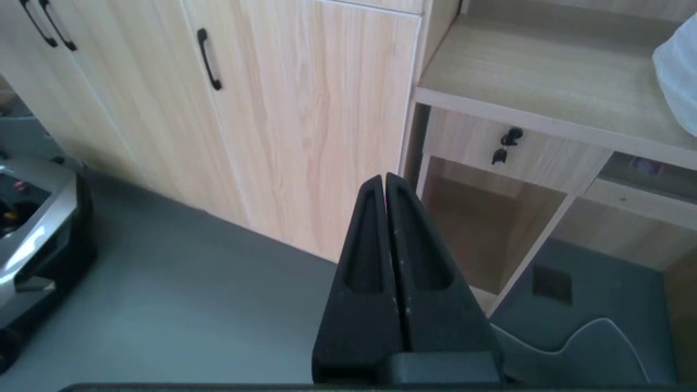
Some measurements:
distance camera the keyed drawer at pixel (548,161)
About 538 millimetres

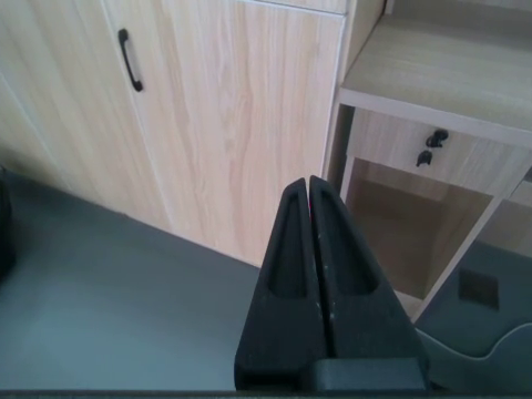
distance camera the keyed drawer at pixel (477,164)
About 539 millimetres

